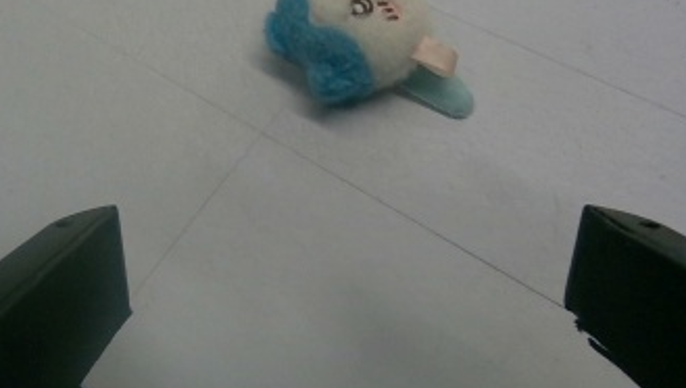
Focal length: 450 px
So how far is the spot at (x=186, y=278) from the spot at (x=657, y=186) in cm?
17.3 cm.
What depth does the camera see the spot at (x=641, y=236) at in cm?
8.2 cm.
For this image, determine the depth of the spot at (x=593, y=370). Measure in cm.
14.9 cm.
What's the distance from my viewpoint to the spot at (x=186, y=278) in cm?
15.6 cm.
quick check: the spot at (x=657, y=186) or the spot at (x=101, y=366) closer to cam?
The spot at (x=101, y=366).
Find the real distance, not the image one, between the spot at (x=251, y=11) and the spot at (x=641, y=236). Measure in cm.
17.7 cm.
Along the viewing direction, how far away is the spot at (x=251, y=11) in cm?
20.3 cm.
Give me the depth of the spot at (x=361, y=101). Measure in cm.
18.5 cm.
